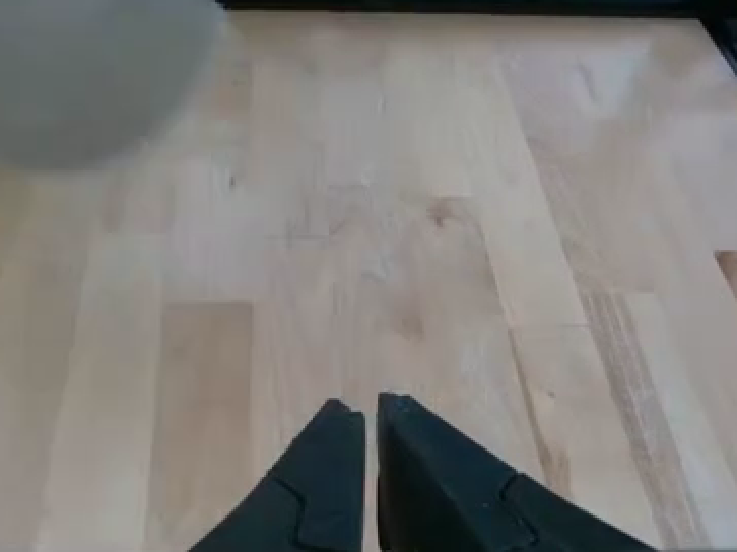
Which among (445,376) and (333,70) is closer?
(445,376)

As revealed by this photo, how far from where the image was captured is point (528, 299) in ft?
1.260

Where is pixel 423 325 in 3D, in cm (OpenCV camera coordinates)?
(2.9, 2.8, 36.4)

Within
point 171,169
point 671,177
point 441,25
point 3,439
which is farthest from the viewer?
point 441,25

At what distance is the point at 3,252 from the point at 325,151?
0.209 meters

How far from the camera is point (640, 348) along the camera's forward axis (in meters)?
0.374

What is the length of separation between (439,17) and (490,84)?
0.088m

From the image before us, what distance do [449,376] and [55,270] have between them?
0.225 metres

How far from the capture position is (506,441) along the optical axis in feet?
1.080

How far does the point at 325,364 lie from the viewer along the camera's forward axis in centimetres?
34.2

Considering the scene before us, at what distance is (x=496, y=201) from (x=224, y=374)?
206 millimetres

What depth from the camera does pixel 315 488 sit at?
7.0cm

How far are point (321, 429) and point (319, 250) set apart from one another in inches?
11.85

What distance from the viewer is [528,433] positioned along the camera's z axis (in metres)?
0.333

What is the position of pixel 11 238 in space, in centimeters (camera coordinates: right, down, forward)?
(-20.8, -2.2, 36.4)

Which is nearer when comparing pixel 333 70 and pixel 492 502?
pixel 492 502

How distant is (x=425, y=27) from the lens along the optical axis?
0.534 meters

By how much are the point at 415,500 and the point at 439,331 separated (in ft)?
0.934

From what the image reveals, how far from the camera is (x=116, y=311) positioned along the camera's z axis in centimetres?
34.5

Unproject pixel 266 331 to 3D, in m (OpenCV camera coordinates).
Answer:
(-0.055, 0.030, 0.350)

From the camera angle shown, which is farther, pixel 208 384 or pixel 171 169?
pixel 171 169

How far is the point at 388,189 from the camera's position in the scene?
0.424 metres

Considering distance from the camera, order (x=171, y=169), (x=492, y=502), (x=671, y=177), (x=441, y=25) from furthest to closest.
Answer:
(x=441, y=25)
(x=671, y=177)
(x=171, y=169)
(x=492, y=502)
